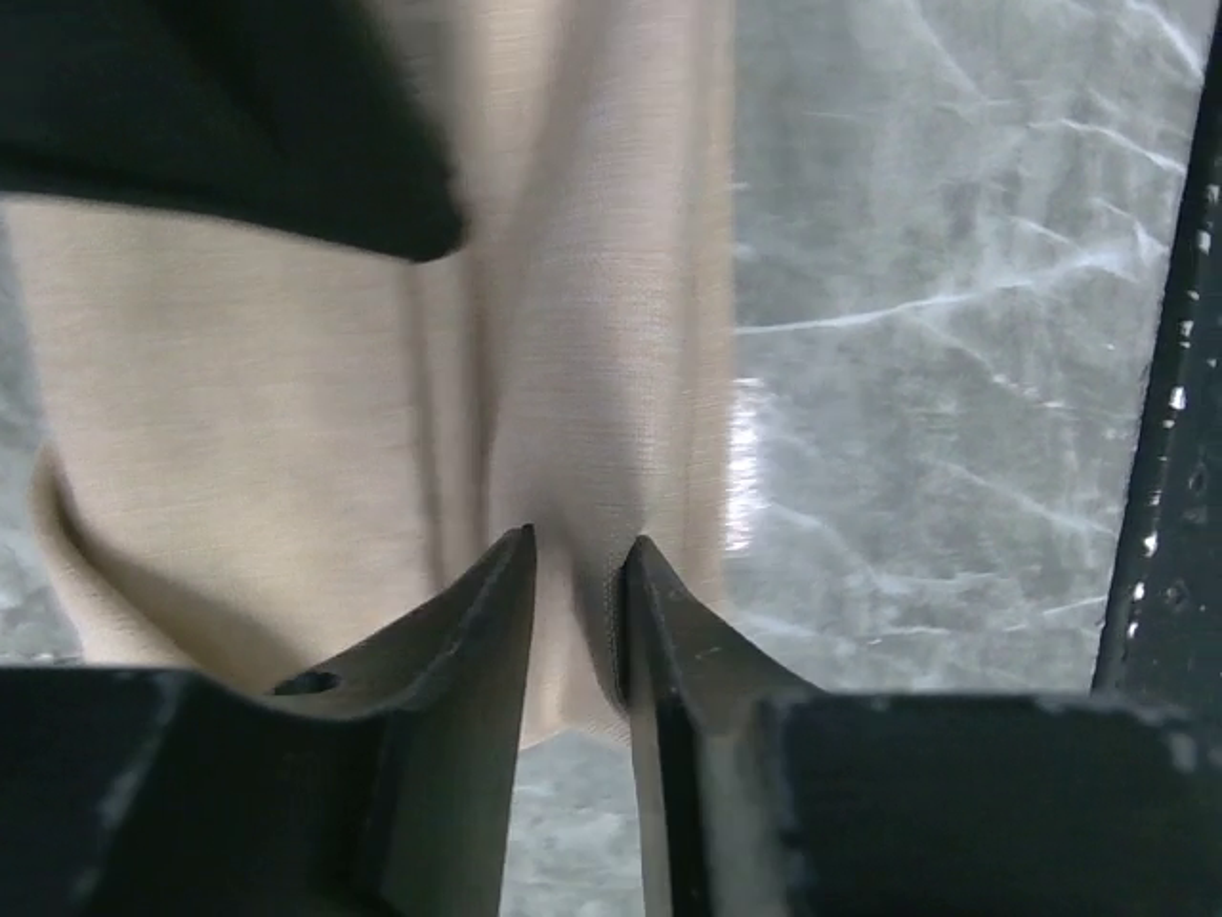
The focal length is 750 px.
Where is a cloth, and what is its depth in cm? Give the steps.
Pixel: (298, 425)
Edge pixels: (39, 372), (730, 372)
Size in the image = 730 - 39 = 691 px
Real size ~ 14.9 cm
Distance from the camera = focal length * real size / size in the image = 750 * 14.9 / 691 = 16.2 cm
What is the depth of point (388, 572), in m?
0.169
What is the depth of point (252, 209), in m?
0.117
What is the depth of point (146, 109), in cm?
9.9
